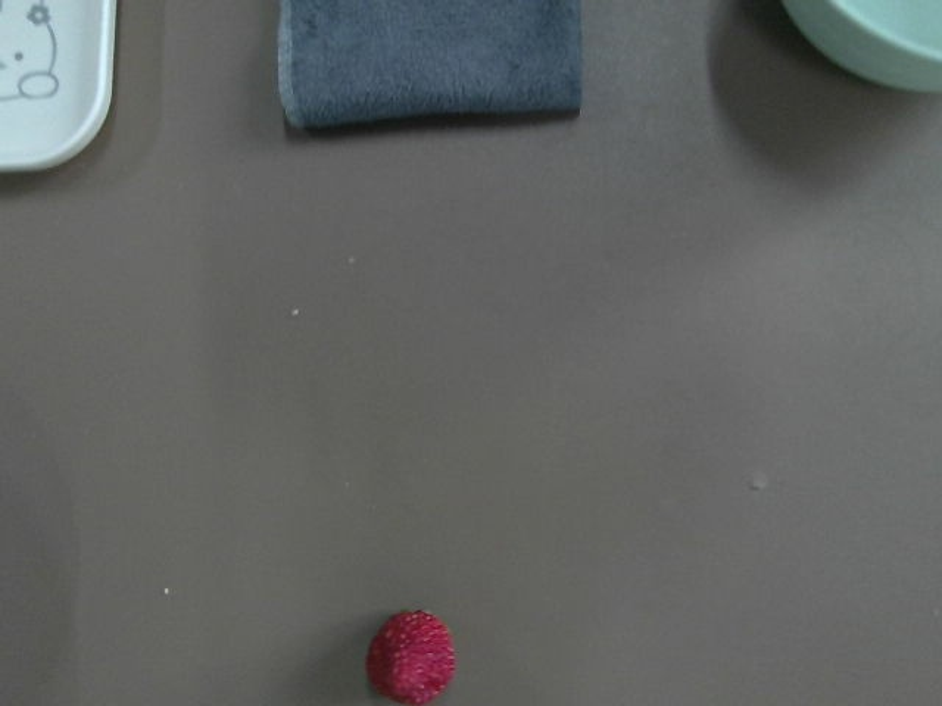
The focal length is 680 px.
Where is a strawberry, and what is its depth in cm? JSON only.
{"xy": [409, 661], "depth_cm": 23.1}
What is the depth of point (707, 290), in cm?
26.7
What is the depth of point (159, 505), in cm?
27.6
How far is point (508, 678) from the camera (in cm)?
25.8
